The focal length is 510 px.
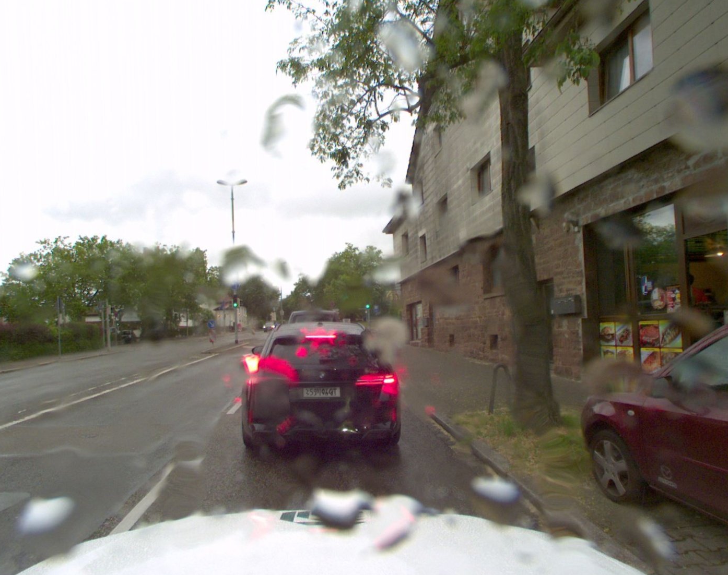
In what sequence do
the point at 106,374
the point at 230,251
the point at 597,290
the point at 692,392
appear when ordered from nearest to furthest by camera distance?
the point at 692,392
the point at 597,290
the point at 106,374
the point at 230,251

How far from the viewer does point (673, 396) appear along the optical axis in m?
3.41

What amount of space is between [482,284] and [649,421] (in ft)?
40.3

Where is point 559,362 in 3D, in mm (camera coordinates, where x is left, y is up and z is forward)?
(-4022, -1602, 11067)

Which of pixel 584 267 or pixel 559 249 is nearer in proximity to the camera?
pixel 584 267

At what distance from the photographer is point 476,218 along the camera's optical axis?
1531 centimetres

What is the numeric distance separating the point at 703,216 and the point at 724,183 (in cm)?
70

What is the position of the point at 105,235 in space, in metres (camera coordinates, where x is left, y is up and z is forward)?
(29.33, 5.76, 54.74)

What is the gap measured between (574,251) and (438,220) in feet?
30.4

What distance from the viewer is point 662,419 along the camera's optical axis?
11.2 ft

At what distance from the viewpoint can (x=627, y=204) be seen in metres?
9.00

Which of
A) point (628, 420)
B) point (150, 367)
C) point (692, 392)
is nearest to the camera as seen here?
point (692, 392)

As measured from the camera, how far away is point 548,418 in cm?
578

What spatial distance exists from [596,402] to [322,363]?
8.48 feet

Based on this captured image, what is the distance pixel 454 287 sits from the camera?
1922 centimetres

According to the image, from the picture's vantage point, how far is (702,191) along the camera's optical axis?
7.76 metres

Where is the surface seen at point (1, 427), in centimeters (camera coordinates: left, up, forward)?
(541, -205, 692)

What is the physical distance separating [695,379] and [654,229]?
7.50 meters

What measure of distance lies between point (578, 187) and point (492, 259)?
18.1 ft

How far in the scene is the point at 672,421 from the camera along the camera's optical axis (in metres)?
3.31

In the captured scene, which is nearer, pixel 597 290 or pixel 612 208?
pixel 612 208

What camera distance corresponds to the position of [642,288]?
29.7 feet

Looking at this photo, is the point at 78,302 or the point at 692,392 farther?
the point at 78,302
